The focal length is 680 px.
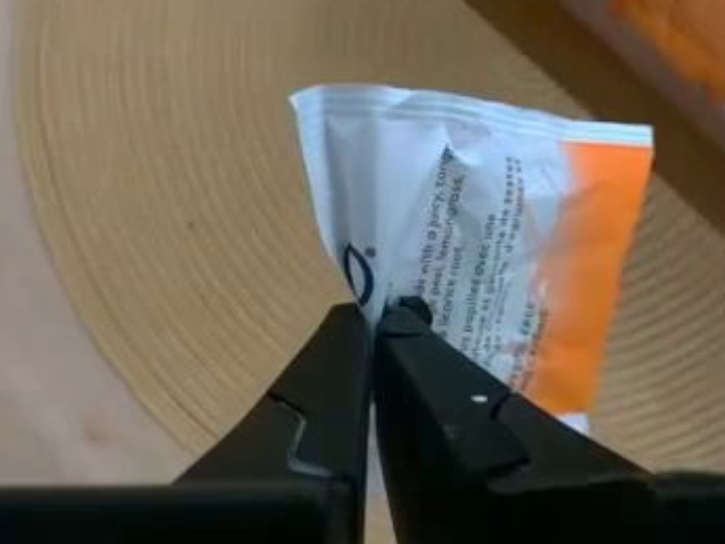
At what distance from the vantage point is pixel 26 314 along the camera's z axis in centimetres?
25.2

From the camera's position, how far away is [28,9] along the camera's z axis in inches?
9.48

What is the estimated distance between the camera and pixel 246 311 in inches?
10.07

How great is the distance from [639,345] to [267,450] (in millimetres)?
230

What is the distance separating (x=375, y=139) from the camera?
0.333ft

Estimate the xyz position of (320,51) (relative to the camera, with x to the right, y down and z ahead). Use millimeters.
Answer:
(-16, -82, 251)

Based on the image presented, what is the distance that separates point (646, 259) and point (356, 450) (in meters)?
0.23

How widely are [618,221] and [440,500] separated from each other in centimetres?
6.3

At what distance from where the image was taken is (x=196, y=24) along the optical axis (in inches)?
9.74

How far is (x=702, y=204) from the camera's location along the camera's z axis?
9.99 inches

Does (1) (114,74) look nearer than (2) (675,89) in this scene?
No

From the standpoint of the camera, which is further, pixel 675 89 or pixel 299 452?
pixel 675 89

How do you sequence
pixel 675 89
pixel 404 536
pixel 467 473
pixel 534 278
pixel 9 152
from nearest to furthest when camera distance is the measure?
pixel 467 473 → pixel 404 536 → pixel 534 278 → pixel 675 89 → pixel 9 152

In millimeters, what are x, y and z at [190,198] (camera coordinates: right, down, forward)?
(-65, -28, 252)

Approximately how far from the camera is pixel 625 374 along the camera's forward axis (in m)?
0.26

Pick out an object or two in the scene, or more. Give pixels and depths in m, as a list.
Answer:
- white-and-orange tea packet (501, 263): 0.110 m

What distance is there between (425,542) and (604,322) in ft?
0.19

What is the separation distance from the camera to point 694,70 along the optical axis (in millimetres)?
224
